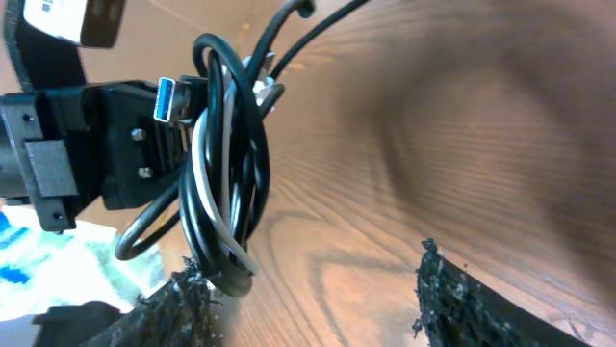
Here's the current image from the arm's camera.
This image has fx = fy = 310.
**Need to know how much deeper pixel column 309, row 293 is than pixel column 606, row 191.**
5.3 inches.

**Need to know how much deeper pixel column 161, row 122 is than pixel column 240, row 182.**
1.8 inches.

**Quick one: depth of pixel column 221, row 318?**
15.1 inches.

**Less than 20 inches from the camera: is that where pixel column 299, row 157 is?**
Yes.

**is pixel column 615, row 146 closer than 3.7 inches to the camera**
No.

